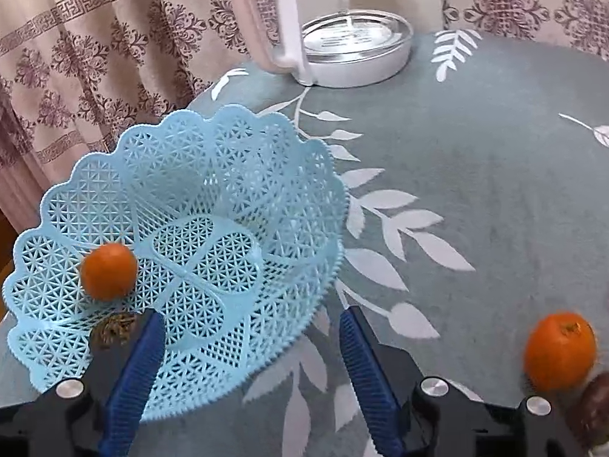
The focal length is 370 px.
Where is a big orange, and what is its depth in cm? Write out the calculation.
Location: (108, 272)
Opposite edges: (97, 247), (121, 296)
Span in the image = sqrt((121 - 97)^2 + (296 - 247)^2) = 55 px
Real span: about 3.4 cm
Depth = focal length * real span / span in the image = 370 * 3.4 / 55 = 22.9 cm
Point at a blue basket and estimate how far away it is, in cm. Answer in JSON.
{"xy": [230, 211], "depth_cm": 26.5}
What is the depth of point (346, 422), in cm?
15.4
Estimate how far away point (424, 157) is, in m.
0.26
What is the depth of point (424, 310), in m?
0.18
